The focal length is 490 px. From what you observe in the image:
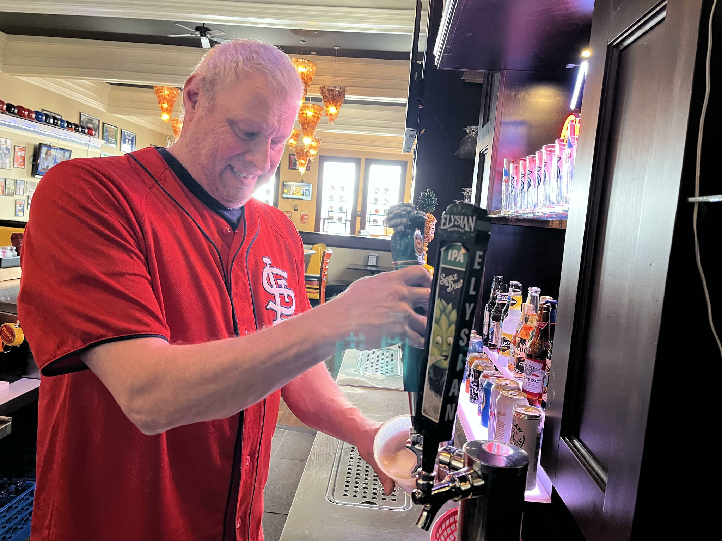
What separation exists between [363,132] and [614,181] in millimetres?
9150

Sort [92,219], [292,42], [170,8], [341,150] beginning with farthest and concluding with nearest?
[341,150] > [292,42] > [170,8] > [92,219]

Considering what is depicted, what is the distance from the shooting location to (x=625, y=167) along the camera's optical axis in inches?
27.7

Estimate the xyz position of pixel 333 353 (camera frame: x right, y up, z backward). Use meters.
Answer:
(-0.04, -0.11, -0.66)

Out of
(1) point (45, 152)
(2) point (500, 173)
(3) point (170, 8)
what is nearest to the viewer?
(2) point (500, 173)

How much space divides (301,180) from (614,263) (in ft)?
39.8

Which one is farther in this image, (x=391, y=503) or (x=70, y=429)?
(x=391, y=503)

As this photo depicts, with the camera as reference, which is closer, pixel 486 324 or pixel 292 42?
pixel 486 324

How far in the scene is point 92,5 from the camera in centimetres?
532

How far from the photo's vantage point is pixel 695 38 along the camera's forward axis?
531mm

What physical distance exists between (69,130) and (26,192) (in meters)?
1.21

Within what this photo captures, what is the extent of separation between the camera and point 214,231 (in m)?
1.15

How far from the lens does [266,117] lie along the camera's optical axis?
3.55 ft

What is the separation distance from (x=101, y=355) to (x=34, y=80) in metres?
8.84

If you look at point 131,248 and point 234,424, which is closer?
point 131,248

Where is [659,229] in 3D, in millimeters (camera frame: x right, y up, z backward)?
(343, 47, -568)

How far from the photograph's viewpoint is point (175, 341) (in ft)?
3.31

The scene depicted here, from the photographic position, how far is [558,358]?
0.88m

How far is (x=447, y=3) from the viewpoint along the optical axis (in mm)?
1418

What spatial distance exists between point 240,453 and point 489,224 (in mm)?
873

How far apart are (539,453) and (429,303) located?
0.84m

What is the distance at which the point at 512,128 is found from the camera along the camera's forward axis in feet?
6.23

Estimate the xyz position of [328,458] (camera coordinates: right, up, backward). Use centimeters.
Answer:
(-11, -62, -162)
